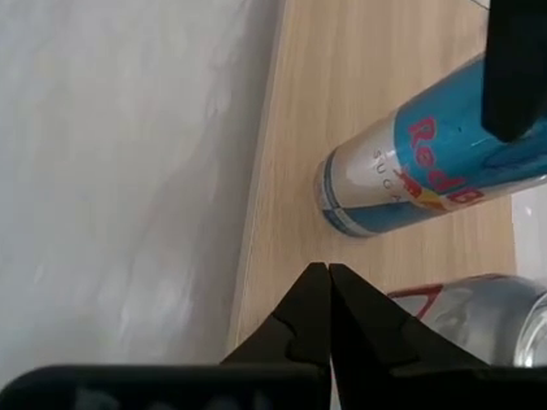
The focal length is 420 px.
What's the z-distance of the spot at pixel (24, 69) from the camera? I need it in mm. 225
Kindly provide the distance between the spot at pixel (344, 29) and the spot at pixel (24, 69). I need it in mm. 197
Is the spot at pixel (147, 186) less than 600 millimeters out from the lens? Yep
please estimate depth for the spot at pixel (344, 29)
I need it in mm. 286
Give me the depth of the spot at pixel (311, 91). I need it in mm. 258
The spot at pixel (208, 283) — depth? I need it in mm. 235
